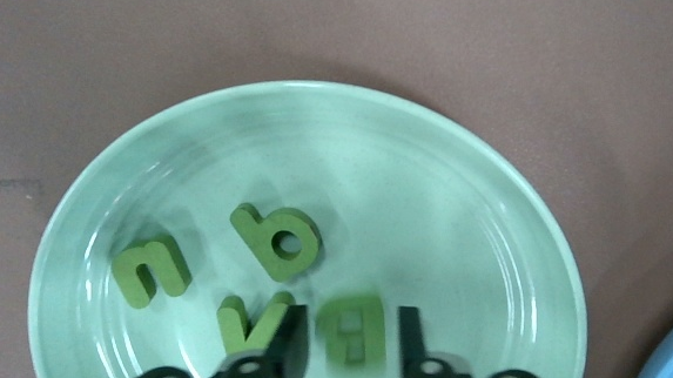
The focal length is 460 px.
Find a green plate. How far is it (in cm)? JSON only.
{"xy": [435, 227], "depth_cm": 17.3}
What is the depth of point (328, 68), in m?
0.163
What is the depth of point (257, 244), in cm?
16.7
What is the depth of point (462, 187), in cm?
16.5
